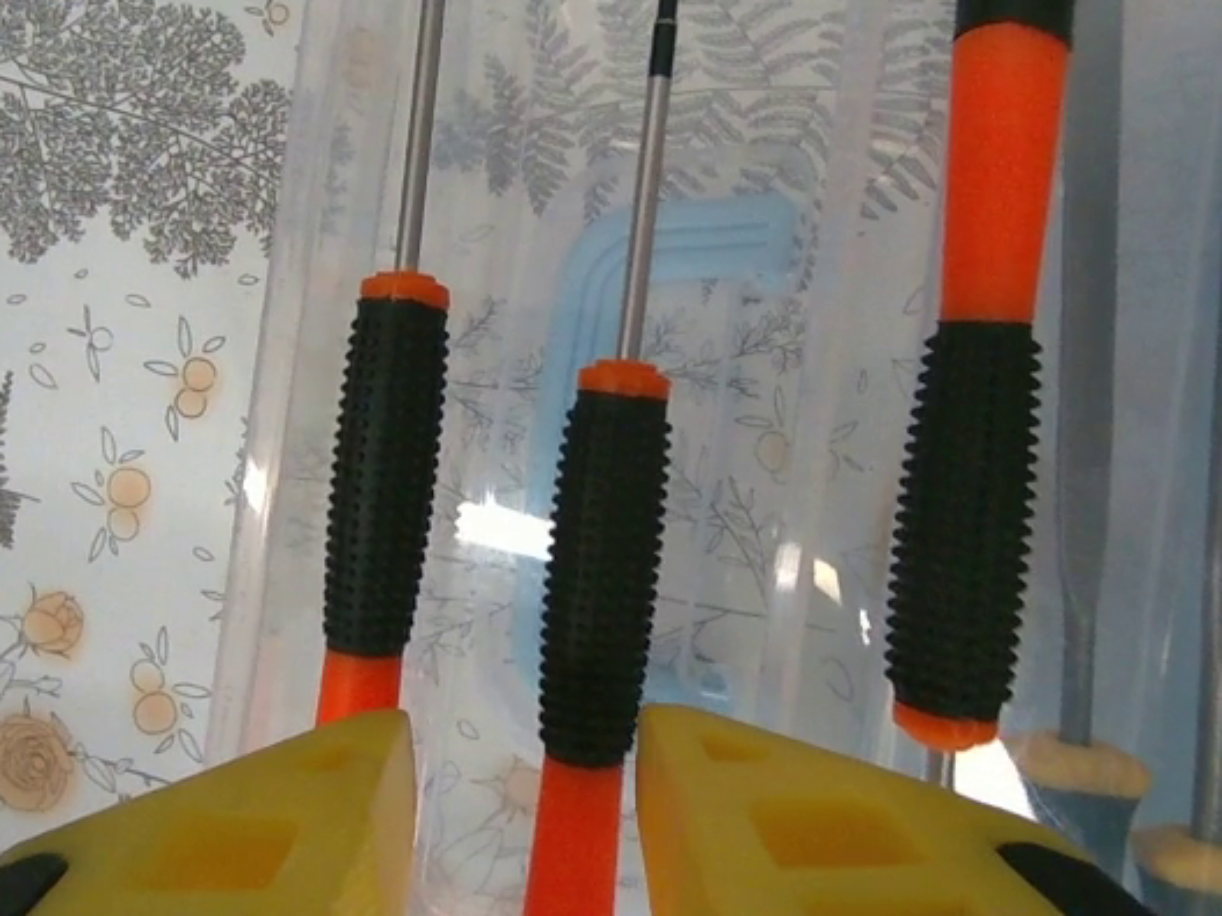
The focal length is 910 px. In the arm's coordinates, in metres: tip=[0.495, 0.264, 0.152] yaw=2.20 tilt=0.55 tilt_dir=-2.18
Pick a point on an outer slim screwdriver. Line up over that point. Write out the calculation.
Outer slim screwdriver: pixel (383, 476)
Going straight down, the gripper lands at: (544, 721)
Offset right in the picture ~ -0.019 m
Offset up in the picture ~ 0.029 m
Picture right, in the arm's axes = (cos(yaw), sin(yaw)) = (cos(2.20), sin(2.20)) = (-0.589, 0.808)
Picture up, in the arm's axes = (-sin(yaw), cos(yaw)) = (-0.808, -0.589)
Move = offset right * picture right + offset up * picture up = -0.019 * (-0.589, 0.808) + 0.029 * (-0.808, -0.589) = (-0.012, -0.032) m
Target = tip + move = (0.495, 0.264) + (-0.012, -0.032) = (0.483, 0.232) m
Distance to move = sqrt((-0.012)**2 + (-0.032)**2) = 0.034 m
Lined up already (within 0.02 m)? 0.034 >= 0.02, so no
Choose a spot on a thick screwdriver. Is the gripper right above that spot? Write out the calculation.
Thick screwdriver: pixel (979, 427)
Going straight down, the gripper lands at: (544, 721)
Offset right in the picture ~ 0.047 m
Offset up in the picture ~ 0.032 m
Picture right, in the arm's axes = (cos(yaw), sin(yaw)) = (cos(2.20), sin(2.20)) = (-0.589, 0.808)
Picture up, in the arm's axes = (-sin(yaw), cos(yaw)) = (-0.808, -0.589)
Move = offset right * picture right + offset up * picture up = 0.047 * (-0.589, 0.808) + 0.032 * (-0.808, -0.589) = (-0.054, 0.019) m
Target = tip + move = (0.495, 0.264) + (-0.054, 0.019) = (0.441, 0.283) m
Distance to move = sqrt((-0.054)**2 + 0.019**2) = 0.057 m
Lined up (within 0.02 m)? 0.057 >= 0.02, so no
